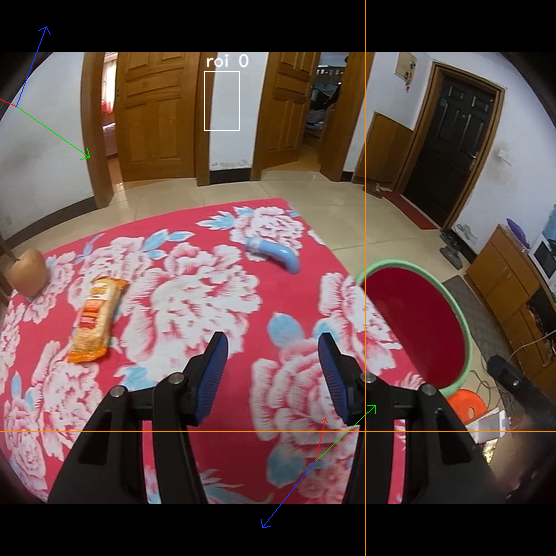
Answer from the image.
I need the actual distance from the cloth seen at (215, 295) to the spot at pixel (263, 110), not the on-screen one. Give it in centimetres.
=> 165.9 centimeters
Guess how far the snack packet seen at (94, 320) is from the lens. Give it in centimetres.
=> 14.8 centimeters
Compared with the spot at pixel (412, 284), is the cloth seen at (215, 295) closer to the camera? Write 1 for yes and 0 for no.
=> 1
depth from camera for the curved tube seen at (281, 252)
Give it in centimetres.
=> 24.6 centimeters
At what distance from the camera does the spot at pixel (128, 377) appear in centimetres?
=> 14.2 centimeters
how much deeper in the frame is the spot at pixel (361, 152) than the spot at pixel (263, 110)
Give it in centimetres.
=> 58.7 centimeters
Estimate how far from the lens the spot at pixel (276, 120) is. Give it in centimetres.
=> 161.1 centimeters
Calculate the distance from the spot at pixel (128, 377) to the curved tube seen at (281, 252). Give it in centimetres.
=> 20.9 centimeters
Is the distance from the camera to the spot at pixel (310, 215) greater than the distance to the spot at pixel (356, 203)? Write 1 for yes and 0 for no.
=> 0
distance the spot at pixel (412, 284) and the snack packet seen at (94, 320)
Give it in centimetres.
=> 47.9 centimeters
